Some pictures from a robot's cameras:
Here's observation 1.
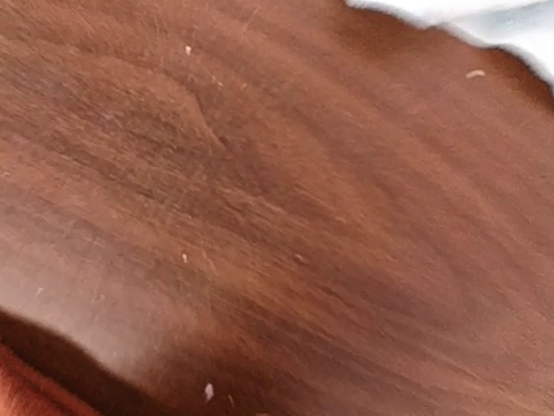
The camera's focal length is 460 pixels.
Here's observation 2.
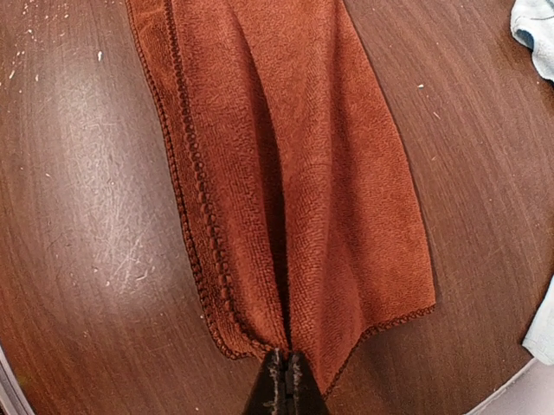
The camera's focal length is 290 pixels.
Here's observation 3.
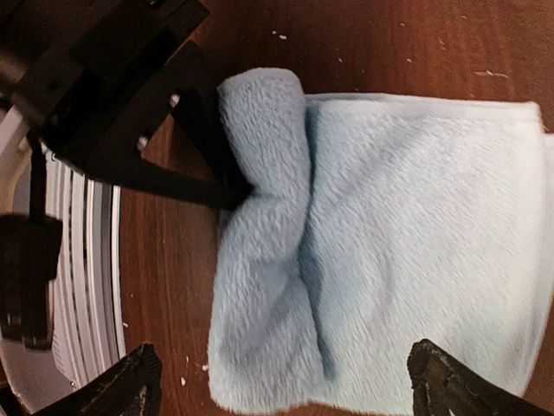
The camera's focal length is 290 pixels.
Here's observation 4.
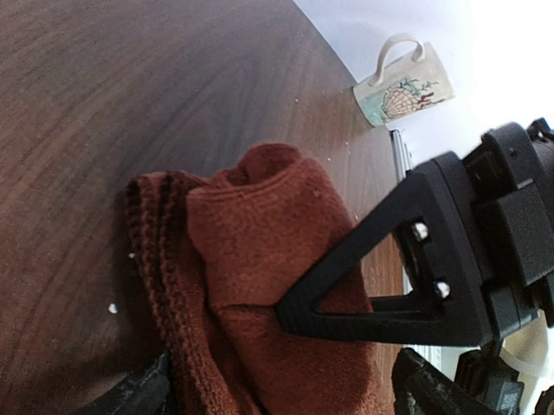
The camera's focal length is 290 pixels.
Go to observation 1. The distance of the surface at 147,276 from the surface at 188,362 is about 3.4 cm.
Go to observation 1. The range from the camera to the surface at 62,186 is 14.8 cm.
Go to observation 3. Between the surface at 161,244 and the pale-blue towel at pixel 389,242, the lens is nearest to the pale-blue towel at pixel 389,242.
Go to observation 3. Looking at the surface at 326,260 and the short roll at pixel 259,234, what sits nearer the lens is the short roll at pixel 259,234.
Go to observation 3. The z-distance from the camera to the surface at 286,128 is 11.9 cm.
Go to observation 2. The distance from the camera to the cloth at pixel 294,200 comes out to 16.2 cm.
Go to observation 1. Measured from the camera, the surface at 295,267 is 15.4 cm away.
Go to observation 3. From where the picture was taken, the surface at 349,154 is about 13.4 cm away.
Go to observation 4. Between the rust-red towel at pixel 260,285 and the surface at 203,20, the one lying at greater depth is the surface at 203,20.
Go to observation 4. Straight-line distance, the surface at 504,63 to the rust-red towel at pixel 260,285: 56.7 cm.
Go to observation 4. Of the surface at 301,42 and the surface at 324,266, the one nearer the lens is the surface at 324,266.
